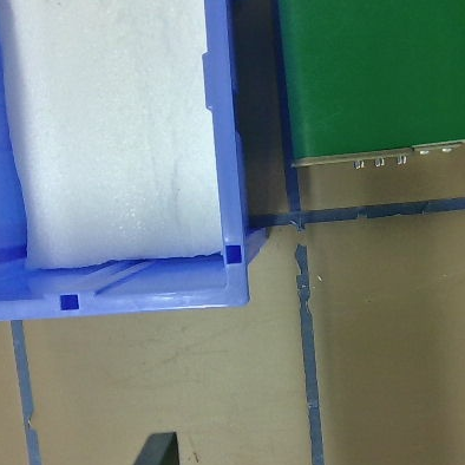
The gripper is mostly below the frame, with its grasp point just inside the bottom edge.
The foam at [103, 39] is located 352mm from the end effector's fingertips.
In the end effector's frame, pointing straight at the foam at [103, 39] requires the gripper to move up.
